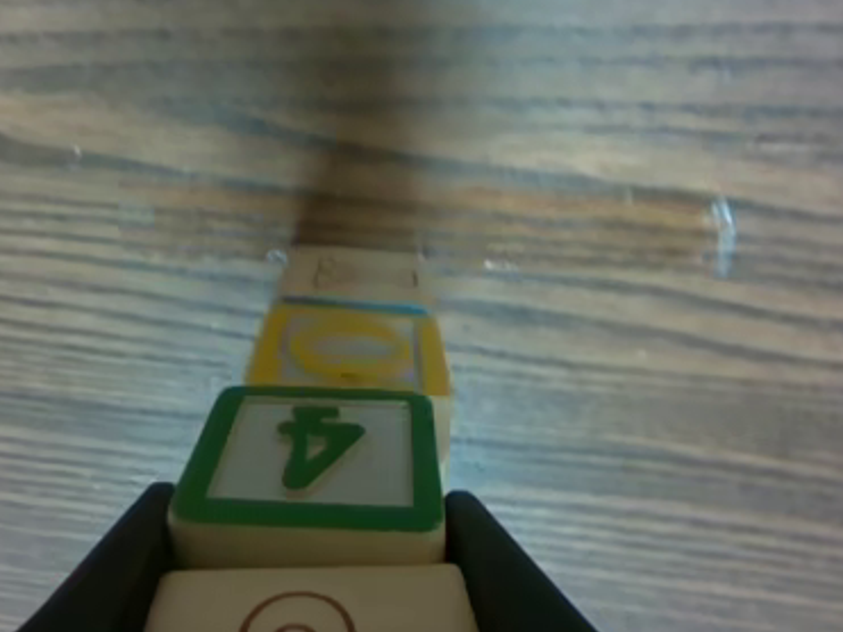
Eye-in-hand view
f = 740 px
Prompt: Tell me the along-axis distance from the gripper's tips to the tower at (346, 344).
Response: Approximately 1.5 in.

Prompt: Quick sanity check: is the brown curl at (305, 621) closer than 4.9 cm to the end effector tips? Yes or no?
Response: Yes.

